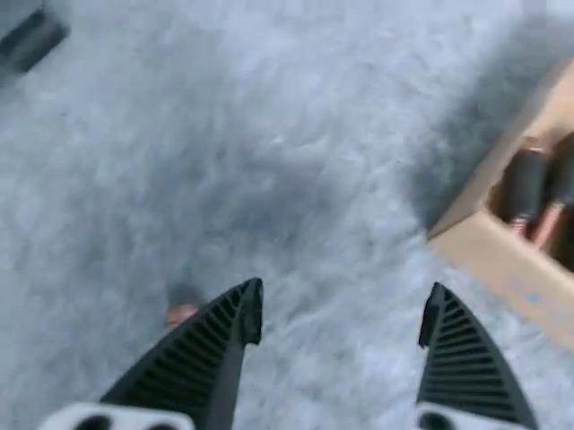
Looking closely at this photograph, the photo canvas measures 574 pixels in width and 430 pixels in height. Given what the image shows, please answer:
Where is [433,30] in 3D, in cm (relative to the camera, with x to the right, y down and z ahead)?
(8.2, -11.2, 24.4)

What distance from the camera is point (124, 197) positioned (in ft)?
0.662

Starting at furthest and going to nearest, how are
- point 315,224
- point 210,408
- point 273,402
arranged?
point 315,224, point 273,402, point 210,408

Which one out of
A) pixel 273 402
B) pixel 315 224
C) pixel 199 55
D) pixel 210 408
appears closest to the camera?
pixel 210 408

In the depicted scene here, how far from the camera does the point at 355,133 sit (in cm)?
22.0

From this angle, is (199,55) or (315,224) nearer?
(315,224)

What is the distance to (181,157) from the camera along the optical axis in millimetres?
210

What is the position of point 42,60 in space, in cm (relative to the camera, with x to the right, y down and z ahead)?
(-14.0, -8.5, 22.2)

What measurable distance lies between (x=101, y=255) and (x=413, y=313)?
15.1 cm

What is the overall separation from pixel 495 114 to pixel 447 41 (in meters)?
0.053

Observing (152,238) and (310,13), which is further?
(310,13)

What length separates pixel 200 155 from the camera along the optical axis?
0.690 feet

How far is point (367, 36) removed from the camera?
239mm

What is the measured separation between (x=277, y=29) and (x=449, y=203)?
14.0 cm

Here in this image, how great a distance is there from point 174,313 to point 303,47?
6.37 inches

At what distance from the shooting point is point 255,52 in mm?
231

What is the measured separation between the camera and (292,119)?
22.0cm

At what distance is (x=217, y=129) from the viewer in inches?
8.47

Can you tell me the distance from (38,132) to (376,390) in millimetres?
211

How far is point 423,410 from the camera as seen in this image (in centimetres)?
7.5

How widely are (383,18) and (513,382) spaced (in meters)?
0.222

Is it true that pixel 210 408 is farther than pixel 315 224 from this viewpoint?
No

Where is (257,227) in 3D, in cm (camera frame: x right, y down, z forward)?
(-2.0, 0.6, 20.1)
